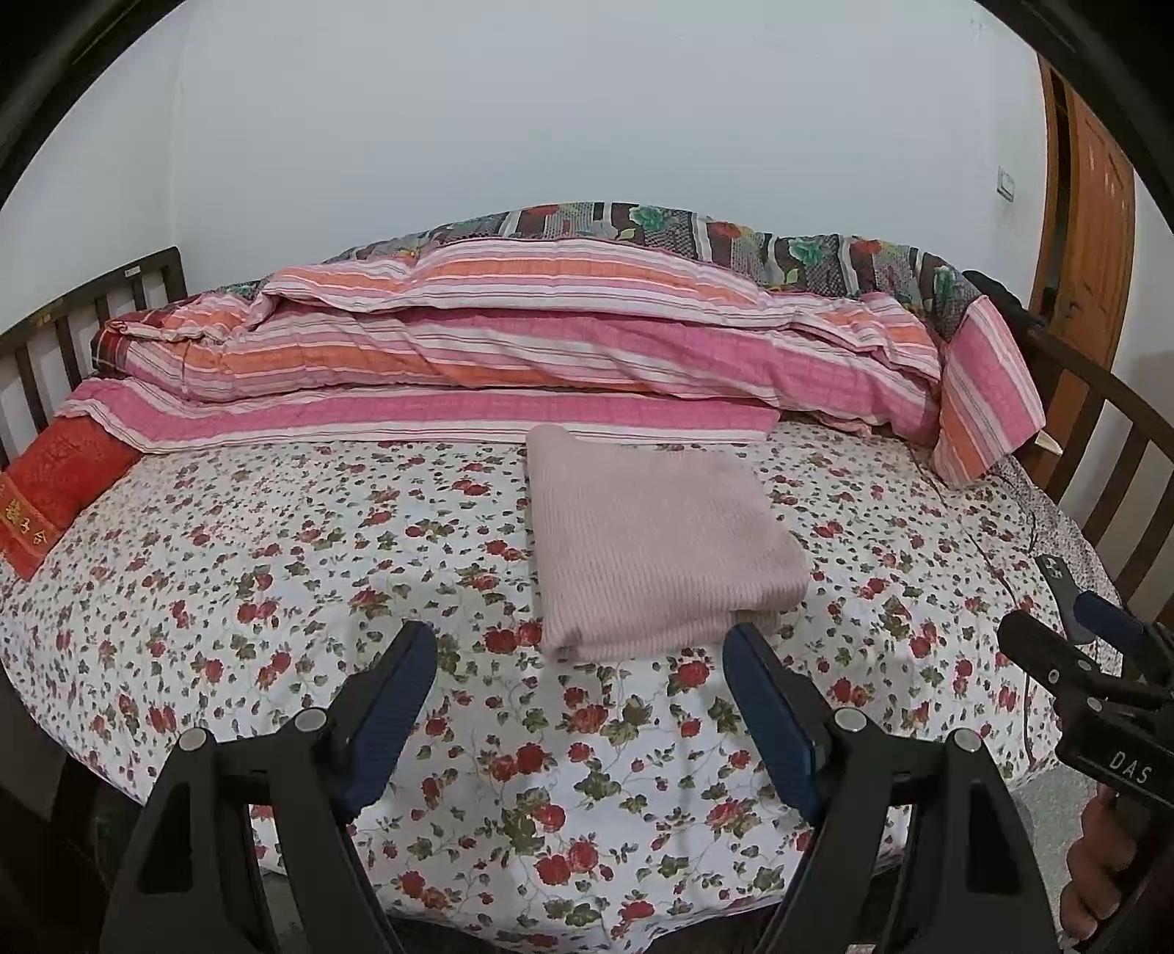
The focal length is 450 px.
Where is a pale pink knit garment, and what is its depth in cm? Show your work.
Pixel: (654, 544)
Edge pixels: (534, 548), (782, 525)
Apparent span = √((782 − 534)² + (548 − 525)²) = 249 px
Physical span ≈ 18.7 cm
Distance = focal length × physical span ÷ apparent span = 450 × 18.7 ÷ 249 = 33.8 cm
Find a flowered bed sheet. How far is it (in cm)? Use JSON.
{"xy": [292, 574], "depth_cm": 33.6}
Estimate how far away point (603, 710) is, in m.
0.269
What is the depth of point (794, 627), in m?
0.316
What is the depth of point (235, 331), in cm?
55.1
